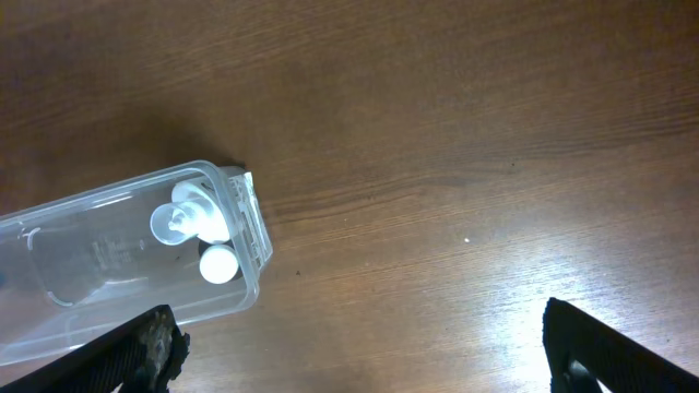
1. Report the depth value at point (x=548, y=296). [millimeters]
About 382 millimeters.
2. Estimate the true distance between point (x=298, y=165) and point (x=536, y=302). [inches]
About 11.8 inches.
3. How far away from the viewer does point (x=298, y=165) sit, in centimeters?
About 38.1 centimeters.
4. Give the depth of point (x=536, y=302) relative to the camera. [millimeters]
About 384 millimeters.
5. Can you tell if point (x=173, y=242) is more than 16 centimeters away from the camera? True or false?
True.
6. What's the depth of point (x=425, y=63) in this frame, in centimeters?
About 35.5 centimeters.
